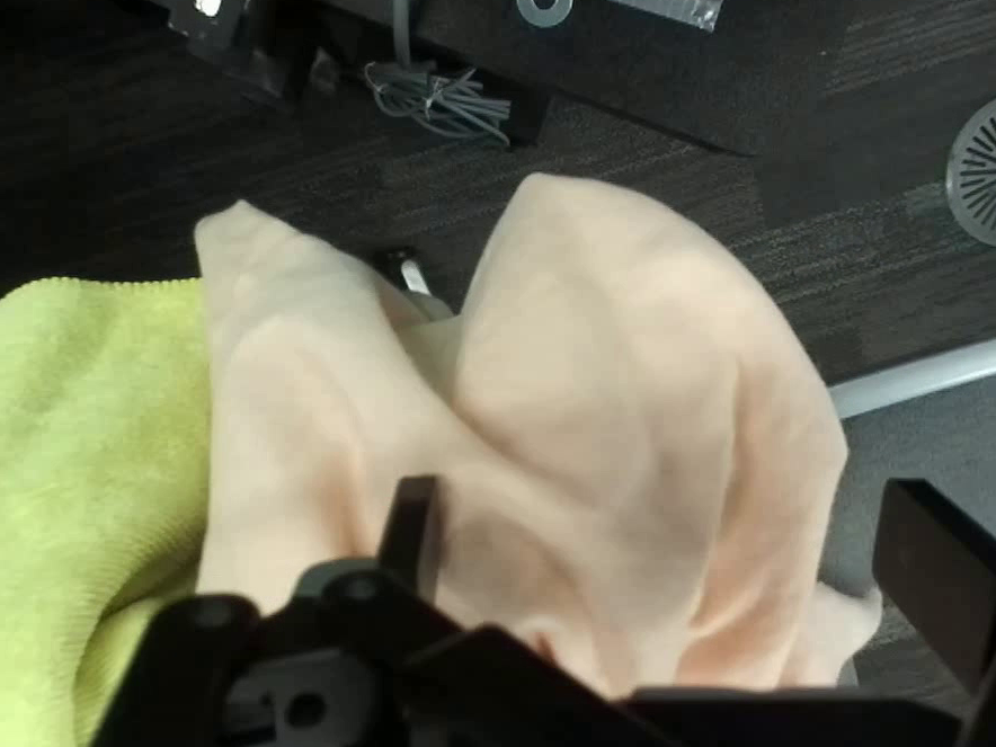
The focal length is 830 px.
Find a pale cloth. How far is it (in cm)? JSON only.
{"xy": [608, 407], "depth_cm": 17.6}
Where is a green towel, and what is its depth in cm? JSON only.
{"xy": [58, 480], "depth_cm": 20.8}
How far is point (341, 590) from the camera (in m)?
0.112
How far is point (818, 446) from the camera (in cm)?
19.1
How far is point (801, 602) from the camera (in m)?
0.190
